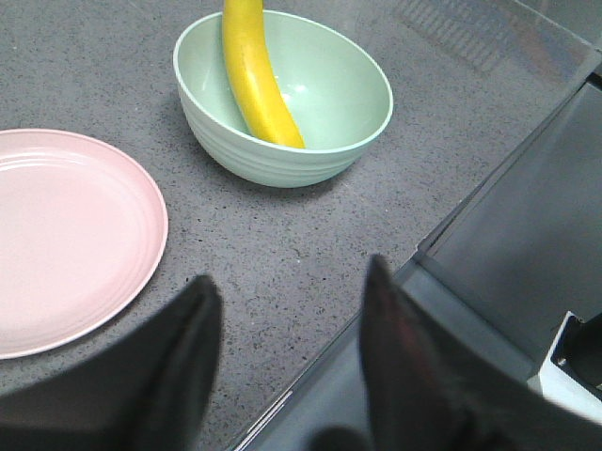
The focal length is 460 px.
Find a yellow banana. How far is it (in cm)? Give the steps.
Position in the image: (268, 117)
Edges: (230, 83), (272, 71)
Size in the image = sqrt((272 - 230)**2 + (83 - 71)**2) = 44 px
Real size ~ 4.2 cm
Depth = focal length * real size / size in the image = 460 * 4.2 / 44 = 43.9 cm
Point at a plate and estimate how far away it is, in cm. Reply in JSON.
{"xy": [85, 211], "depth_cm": 38.2}
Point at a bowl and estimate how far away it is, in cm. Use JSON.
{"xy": [337, 94], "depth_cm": 48.6}
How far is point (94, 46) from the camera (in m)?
0.523
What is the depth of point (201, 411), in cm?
10.4
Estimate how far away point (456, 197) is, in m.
0.503
